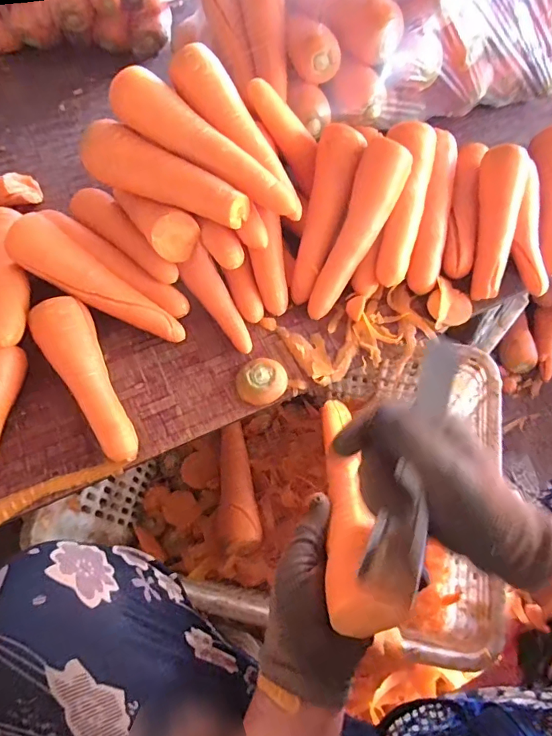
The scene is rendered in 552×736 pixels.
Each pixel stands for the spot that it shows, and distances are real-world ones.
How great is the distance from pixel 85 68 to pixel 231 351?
62.1 centimetres

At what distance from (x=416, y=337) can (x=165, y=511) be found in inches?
19.66

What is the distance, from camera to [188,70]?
0.464m

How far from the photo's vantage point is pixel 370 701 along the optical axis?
59.4 centimetres

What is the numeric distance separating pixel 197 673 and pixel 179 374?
0.280 metres

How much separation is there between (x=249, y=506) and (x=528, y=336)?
60.6 centimetres

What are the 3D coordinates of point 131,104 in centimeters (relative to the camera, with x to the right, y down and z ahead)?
(-14.3, -26.6, 45.8)

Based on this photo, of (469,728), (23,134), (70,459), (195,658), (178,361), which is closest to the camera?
(469,728)

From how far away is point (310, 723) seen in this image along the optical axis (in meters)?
0.292

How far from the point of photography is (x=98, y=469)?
0.455 metres

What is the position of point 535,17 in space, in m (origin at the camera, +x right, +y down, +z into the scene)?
(0.331, -0.446, 0.536)

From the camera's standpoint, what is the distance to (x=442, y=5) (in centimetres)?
49.5

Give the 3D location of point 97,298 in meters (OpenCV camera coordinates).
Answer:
(-0.189, -0.075, 0.492)

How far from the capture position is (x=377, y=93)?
53.2 centimetres

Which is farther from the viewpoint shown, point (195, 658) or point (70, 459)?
point (70, 459)

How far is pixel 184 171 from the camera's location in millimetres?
455

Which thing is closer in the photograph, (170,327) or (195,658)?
(195,658)

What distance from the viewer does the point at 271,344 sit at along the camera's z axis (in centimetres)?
51.6

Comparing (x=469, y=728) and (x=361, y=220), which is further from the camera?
(x=361, y=220)

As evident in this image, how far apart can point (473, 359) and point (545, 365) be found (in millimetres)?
388

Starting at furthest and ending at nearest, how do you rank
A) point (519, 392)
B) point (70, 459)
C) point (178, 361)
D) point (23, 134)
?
point (519, 392) > point (23, 134) > point (178, 361) > point (70, 459)

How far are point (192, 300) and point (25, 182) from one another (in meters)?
0.311

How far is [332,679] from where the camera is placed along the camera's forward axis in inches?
12.01
